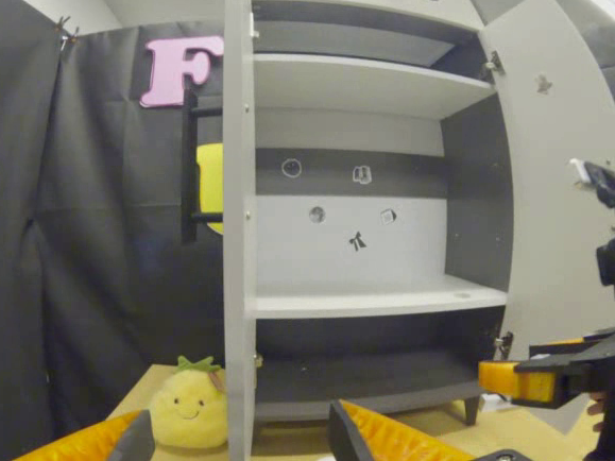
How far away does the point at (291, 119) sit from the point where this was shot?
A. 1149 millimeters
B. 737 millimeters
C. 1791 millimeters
B. 737 millimeters
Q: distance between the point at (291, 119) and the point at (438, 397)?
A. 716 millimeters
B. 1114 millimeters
A. 716 millimeters
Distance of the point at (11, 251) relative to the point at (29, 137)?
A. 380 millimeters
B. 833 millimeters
A. 380 millimeters
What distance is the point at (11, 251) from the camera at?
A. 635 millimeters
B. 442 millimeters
A. 635 millimeters
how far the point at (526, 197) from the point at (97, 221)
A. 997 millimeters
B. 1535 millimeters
A. 997 millimeters
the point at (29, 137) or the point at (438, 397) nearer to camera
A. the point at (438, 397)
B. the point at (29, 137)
A. the point at (438, 397)
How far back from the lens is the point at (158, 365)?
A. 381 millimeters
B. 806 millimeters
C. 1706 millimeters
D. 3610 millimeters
B. 806 millimeters
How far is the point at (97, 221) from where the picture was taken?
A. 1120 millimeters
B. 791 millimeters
B. 791 millimeters
